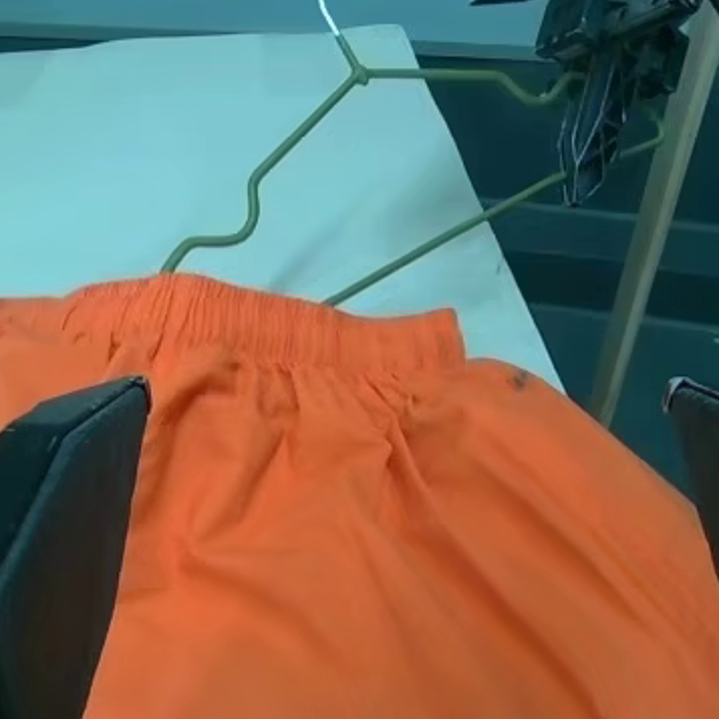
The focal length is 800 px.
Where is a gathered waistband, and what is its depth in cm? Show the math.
Location: (176, 311)
Edge pixels: (64, 298), (462, 347)
Apparent span = sqrt((462 - 64)^2 + (347 - 298)^2) = 401 px
Physical span ≈ 17.7 cm
Distance = focal length * physical span / apparent span = 800 * 17.7 / 401 = 35.3 cm
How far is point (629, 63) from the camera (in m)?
0.361
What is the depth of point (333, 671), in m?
0.235
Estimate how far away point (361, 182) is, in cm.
49.7
